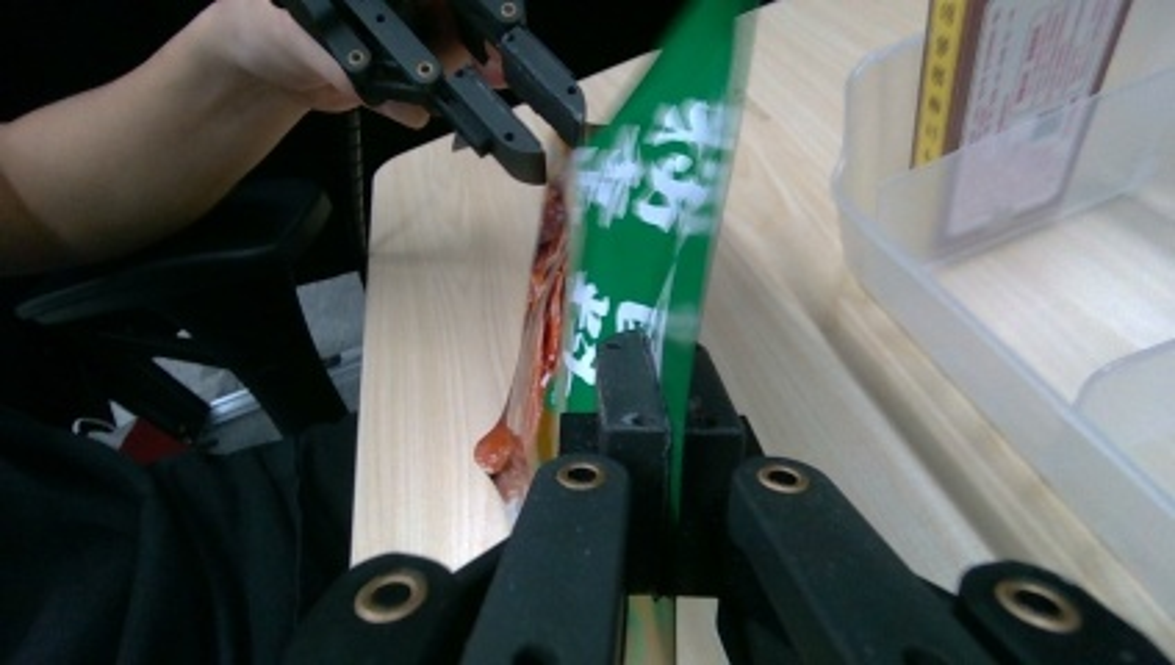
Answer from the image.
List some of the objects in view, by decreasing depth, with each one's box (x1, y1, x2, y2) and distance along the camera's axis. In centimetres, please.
1. black office chair: [17, 180, 346, 441]; 42.4 cm
2. clear plastic bin: [834, 39, 1175, 612]; 24.6 cm

